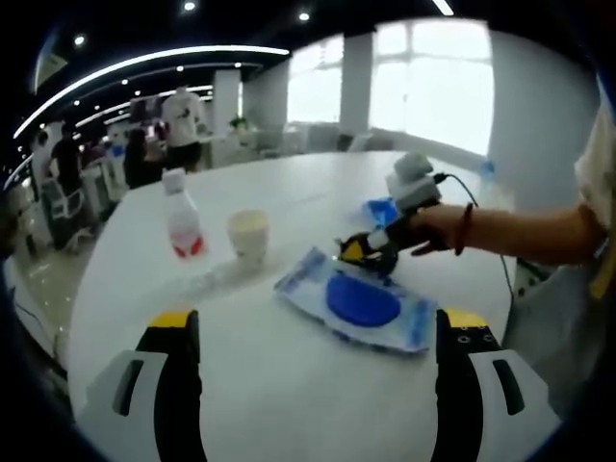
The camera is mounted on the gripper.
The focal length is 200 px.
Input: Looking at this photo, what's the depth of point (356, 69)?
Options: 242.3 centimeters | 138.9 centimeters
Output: 242.3 centimeters
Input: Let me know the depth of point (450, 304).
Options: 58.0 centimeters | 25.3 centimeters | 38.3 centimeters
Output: 25.3 centimeters
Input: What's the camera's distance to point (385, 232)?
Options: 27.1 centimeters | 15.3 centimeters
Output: 27.1 centimeters
